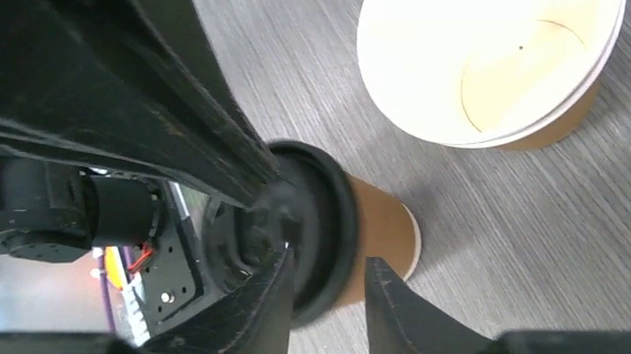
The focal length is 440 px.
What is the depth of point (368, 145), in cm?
29.0
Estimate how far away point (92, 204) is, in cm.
35.1
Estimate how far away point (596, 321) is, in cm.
21.3
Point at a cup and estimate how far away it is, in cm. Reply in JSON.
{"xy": [486, 53], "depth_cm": 22.7}
